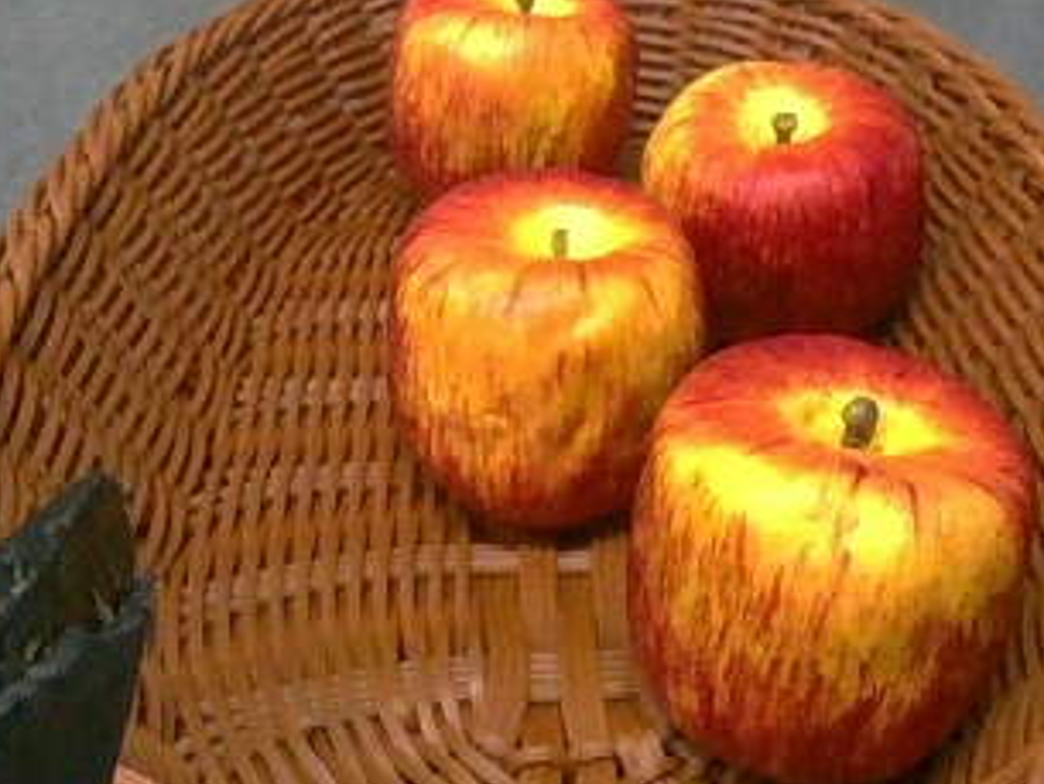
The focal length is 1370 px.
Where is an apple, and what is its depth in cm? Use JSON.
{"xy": [836, 504], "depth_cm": 20.3}
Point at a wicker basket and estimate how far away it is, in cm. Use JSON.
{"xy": [402, 782], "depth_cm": 23.5}
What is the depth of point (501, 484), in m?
0.272
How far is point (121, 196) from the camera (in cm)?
31.9
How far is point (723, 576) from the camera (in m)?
0.208
